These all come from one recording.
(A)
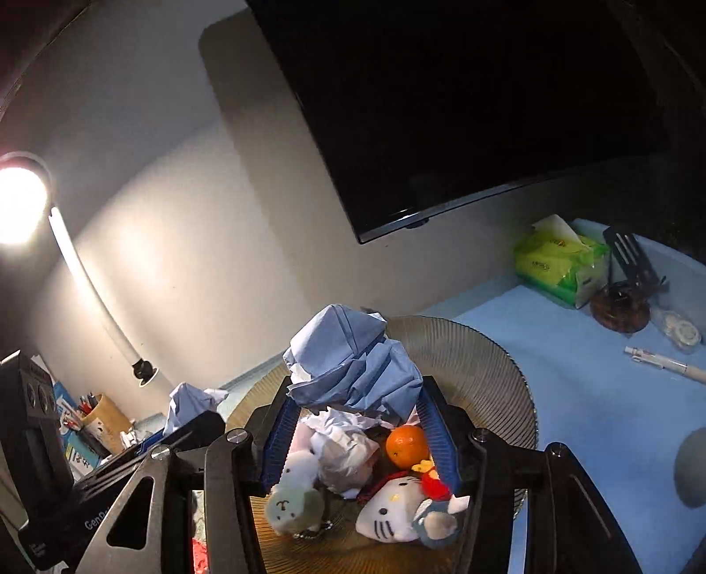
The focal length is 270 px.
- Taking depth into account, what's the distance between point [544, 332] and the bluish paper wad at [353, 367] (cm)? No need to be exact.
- 28 centimeters
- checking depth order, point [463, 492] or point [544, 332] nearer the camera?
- Point [463, 492]
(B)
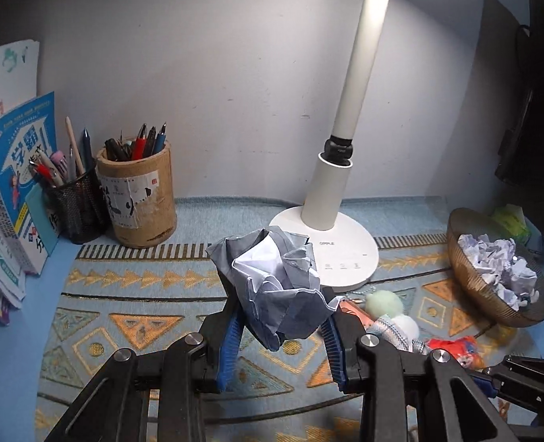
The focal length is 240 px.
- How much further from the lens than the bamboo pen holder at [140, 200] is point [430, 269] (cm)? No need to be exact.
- 8 centimeters
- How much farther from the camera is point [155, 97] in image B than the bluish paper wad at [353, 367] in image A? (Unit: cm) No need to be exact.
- 16 centimeters
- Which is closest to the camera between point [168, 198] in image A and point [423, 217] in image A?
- Point [423, 217] in image A
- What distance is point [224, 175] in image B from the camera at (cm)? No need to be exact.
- 36 centimeters
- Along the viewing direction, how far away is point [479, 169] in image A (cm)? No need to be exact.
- 23 centimeters
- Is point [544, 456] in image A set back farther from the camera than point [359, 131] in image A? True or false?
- False
